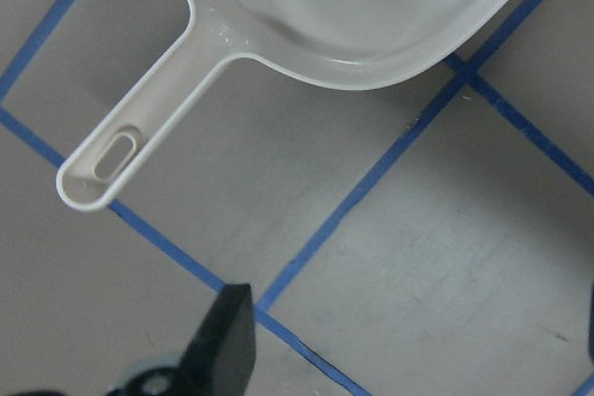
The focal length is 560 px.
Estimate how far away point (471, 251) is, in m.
0.413
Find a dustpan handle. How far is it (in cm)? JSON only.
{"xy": [97, 171], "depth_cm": 31.6}
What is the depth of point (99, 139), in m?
0.303
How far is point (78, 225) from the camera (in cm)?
40.4
